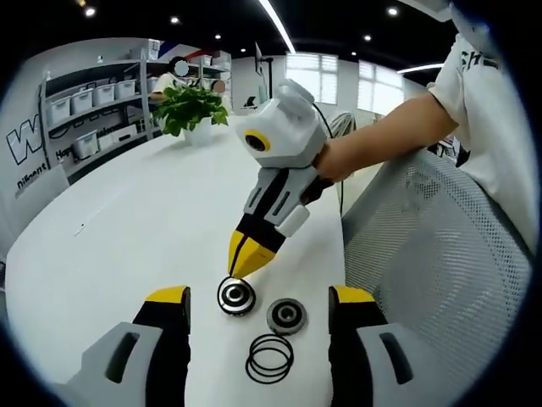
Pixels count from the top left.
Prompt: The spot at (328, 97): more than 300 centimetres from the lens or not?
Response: yes

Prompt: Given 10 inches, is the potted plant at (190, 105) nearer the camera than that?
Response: no

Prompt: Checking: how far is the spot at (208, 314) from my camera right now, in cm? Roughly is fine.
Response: 17 centimetres

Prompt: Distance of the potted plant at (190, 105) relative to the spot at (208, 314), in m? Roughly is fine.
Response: 0.79 metres

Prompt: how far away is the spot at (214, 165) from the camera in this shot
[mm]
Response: 544 millimetres

